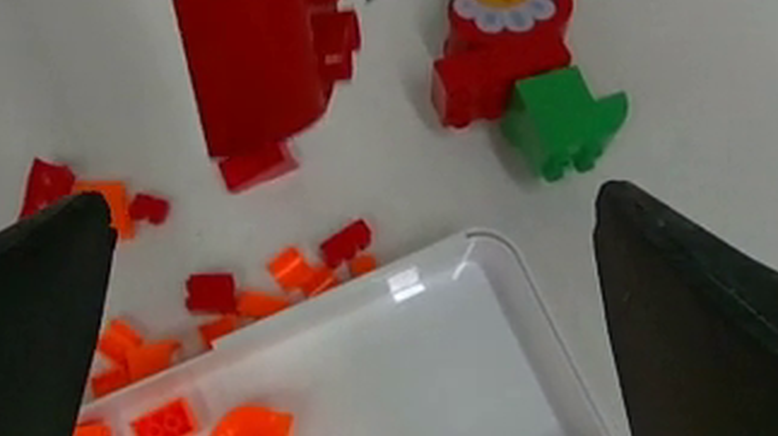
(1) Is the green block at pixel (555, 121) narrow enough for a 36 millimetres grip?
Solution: No.
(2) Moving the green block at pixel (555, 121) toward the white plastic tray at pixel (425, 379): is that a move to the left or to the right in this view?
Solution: Left.
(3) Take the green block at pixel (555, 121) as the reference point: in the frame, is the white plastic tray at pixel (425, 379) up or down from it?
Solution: Down.
